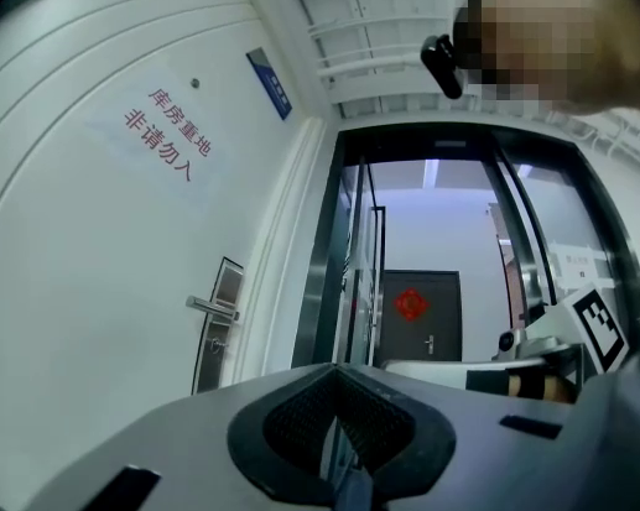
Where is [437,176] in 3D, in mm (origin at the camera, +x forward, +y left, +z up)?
(3707, -2639, 1866)

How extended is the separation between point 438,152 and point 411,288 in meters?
2.504

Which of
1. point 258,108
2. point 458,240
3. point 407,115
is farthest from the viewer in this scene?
point 458,240

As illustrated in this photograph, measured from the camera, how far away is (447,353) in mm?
2355

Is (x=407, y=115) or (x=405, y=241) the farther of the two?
(x=405, y=241)

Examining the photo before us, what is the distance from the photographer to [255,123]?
0.515 m

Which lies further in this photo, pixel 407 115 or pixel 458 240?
pixel 458 240

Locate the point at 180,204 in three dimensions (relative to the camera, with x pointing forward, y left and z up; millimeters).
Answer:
(320, 274, 105)

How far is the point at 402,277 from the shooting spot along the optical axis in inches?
127.46

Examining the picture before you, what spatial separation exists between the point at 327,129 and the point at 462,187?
14.166 ft

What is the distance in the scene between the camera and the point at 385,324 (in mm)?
2887

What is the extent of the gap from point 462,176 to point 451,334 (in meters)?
3.500

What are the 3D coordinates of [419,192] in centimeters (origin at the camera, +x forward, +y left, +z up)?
(403.4, -231.4, 153.8)

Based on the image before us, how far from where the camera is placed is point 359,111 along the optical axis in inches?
51.70

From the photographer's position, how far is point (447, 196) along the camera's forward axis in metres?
3.799

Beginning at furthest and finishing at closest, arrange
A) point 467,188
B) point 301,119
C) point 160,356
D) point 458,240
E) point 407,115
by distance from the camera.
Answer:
point 467,188 → point 458,240 → point 407,115 → point 301,119 → point 160,356

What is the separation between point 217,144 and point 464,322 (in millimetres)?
3700

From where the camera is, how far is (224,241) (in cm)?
43.0

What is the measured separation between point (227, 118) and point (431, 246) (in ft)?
12.544

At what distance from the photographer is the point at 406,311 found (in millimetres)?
2911

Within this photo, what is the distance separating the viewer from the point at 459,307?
266.0cm

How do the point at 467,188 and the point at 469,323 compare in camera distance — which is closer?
the point at 469,323

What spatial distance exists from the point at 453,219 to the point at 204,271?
449.4 cm
